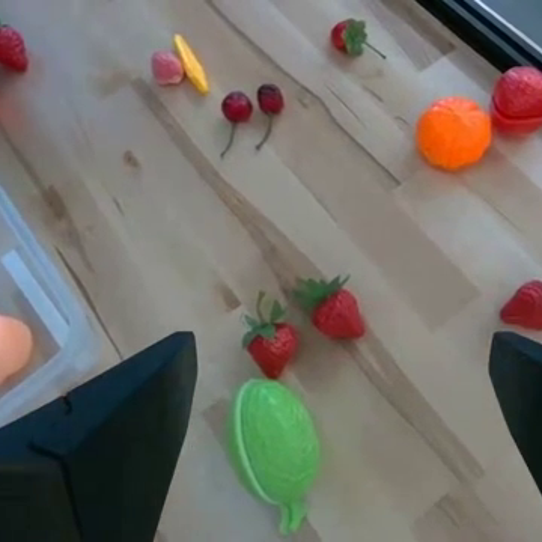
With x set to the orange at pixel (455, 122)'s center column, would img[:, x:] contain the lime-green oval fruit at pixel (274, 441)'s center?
no

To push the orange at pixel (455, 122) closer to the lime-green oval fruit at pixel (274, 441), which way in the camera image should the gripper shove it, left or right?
left

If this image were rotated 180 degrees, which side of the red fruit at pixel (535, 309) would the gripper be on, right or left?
right

